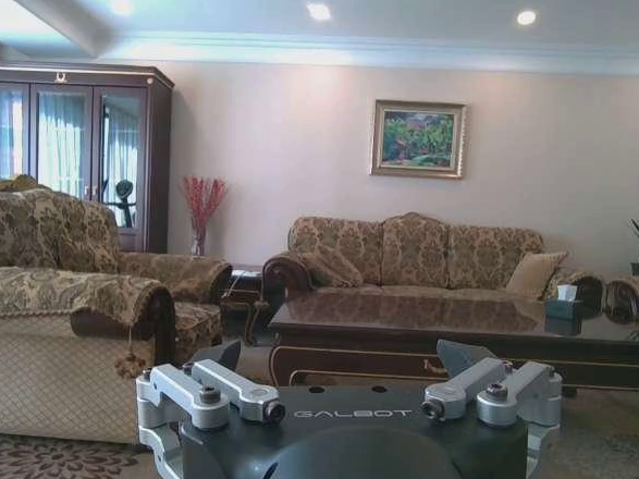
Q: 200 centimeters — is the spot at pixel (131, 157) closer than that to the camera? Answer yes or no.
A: no
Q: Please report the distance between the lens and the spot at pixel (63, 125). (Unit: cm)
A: 343
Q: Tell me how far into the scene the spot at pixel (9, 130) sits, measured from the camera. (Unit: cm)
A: 344
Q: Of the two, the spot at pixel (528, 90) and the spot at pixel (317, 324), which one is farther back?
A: spot at pixel (528, 90)
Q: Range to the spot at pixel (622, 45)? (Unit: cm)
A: 356
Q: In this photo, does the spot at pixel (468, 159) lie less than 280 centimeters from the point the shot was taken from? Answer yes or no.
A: no
